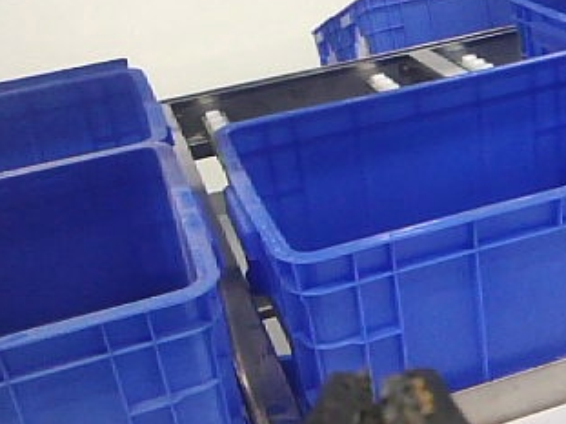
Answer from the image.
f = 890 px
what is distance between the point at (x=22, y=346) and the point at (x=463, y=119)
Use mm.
Somewhere around 529 millimeters.
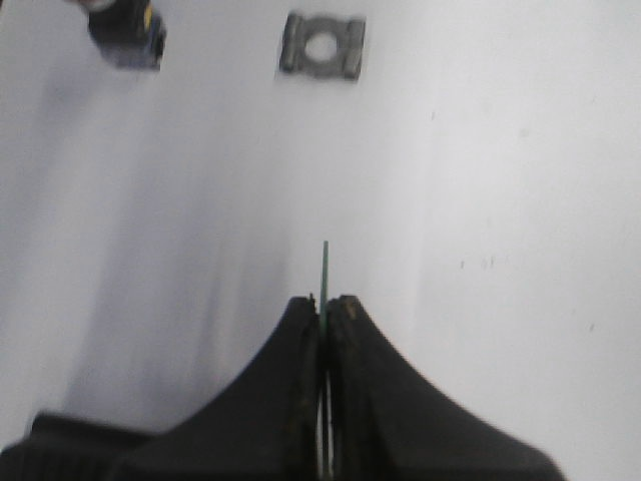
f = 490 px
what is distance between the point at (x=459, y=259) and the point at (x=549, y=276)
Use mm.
Somewhere around 50 millimeters.
